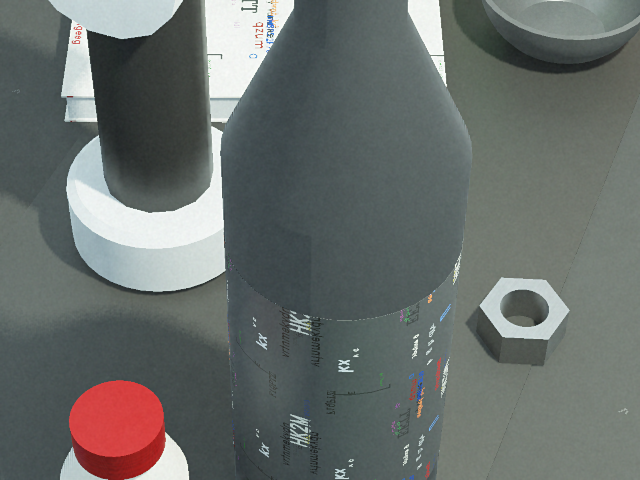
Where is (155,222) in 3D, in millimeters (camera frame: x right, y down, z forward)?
(-68, -7, 677)

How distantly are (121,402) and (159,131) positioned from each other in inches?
6.10

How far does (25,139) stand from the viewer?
2.496ft

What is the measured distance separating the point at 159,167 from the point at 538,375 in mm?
177

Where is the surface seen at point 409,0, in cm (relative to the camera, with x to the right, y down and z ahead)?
(4.4, -11.8, 80.6)

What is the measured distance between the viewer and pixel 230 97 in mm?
757

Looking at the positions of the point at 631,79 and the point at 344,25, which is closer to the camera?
the point at 344,25

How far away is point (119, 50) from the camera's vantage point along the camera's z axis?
0.62 m

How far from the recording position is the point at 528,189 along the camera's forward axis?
29.19 inches

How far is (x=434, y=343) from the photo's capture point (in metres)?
0.52

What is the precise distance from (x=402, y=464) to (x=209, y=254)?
0.531 ft

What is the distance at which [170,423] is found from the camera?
0.65 metres

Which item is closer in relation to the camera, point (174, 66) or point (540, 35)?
point (174, 66)

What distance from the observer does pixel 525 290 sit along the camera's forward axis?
0.68m

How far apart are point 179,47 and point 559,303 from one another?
0.19 meters

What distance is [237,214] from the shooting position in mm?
485

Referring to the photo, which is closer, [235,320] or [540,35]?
[235,320]
